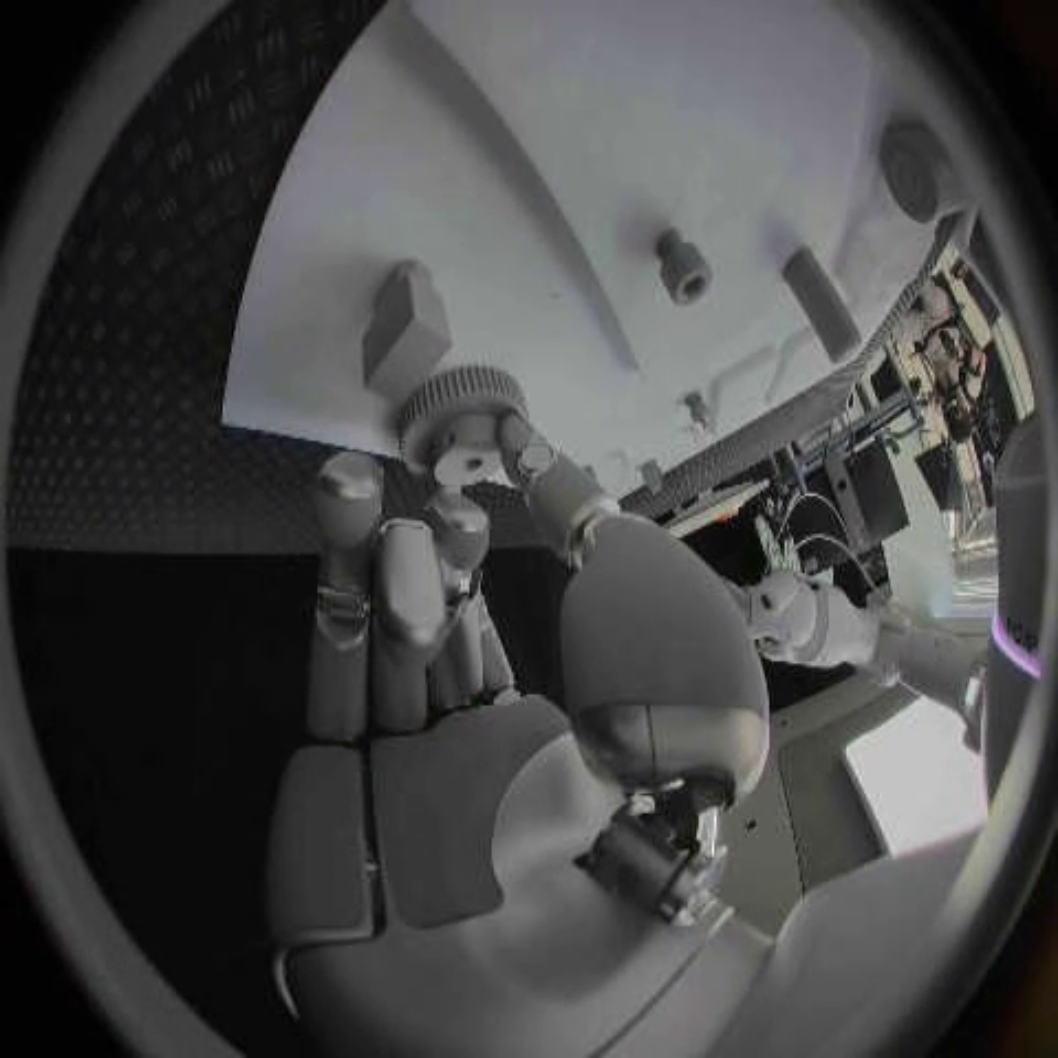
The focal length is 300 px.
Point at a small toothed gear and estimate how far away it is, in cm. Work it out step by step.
Position in the image: (424, 424)
Edge pixels: (400, 440), (509, 377)
Size in the image = √((509 - 400)² + (440 - 377)²) = 126 px
Physical size ≈ 4.8 cm
Distance = focal length · physical size / size in the image = 300 · 4.8 / 126 = 11.4 cm
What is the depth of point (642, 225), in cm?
6.1
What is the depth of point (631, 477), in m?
0.31
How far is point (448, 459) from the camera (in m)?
0.12
